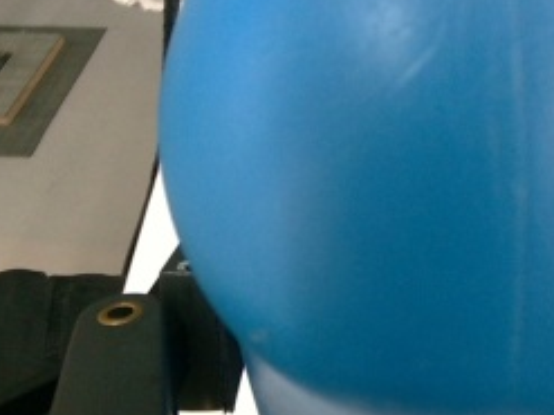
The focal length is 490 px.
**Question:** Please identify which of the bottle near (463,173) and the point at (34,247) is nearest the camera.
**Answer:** Of the two, the bottle near (463,173) and the point at (34,247), the one nearest the camera is the bottle near (463,173).

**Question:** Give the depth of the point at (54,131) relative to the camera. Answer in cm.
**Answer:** The range from the camera to the point at (54,131) is 138.6 cm.

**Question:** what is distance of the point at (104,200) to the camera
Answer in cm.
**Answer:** The depth of the point at (104,200) is 122.6 cm.

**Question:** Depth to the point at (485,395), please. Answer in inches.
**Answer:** The estimated depth of the point at (485,395) from the camera is 2.2 in.

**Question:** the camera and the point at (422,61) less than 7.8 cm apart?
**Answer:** yes

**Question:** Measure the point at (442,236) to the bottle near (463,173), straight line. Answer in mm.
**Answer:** Straight-line distance, the point at (442,236) to the bottle near (463,173): 7 mm.

